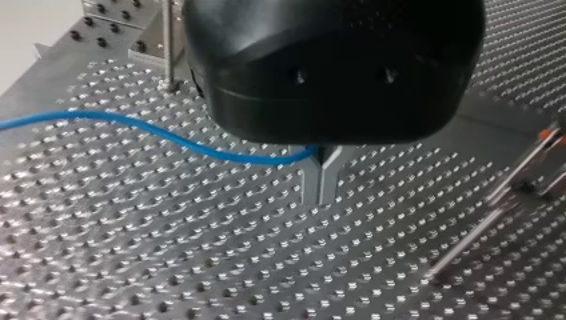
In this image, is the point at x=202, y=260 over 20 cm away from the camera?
Yep.
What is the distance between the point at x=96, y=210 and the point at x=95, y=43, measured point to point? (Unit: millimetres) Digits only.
217
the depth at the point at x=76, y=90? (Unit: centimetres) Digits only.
39.5
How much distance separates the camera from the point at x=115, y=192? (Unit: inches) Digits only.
13.0
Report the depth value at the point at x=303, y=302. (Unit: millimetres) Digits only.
304
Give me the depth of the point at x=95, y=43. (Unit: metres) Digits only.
0.442
